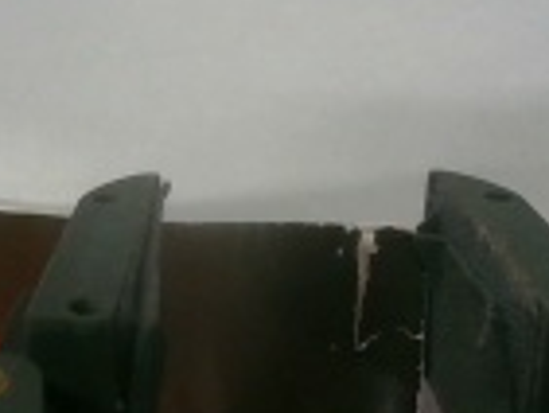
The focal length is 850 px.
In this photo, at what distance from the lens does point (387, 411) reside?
0.096 m

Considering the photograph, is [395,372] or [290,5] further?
[290,5]

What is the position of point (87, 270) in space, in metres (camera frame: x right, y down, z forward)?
(-0.018, 0.006, 0.082)

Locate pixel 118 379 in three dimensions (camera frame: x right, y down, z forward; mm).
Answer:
(-14, 15, 74)

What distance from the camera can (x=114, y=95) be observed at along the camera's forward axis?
19.8 centimetres

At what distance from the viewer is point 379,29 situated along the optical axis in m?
0.164

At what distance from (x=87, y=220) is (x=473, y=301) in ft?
0.139

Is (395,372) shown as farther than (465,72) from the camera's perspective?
No

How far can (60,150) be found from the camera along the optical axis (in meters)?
0.202

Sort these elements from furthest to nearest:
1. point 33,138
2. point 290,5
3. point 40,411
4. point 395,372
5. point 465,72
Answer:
point 33,138
point 290,5
point 465,72
point 395,372
point 40,411

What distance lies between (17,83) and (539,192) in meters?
0.140

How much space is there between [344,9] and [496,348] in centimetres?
10.2

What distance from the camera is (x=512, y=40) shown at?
0.488ft

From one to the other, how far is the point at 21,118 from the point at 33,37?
24 millimetres

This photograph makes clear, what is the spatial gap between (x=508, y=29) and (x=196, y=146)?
67mm

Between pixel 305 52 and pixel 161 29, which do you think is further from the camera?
pixel 161 29

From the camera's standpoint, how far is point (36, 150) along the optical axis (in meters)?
0.207

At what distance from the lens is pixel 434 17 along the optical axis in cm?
15.8

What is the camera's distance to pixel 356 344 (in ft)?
0.332

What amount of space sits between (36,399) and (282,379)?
0.045m

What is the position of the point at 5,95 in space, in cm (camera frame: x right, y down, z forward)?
(-7.2, -3.0, 22.0)

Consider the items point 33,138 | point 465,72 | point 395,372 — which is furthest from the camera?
point 33,138

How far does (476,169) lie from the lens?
0.478 feet
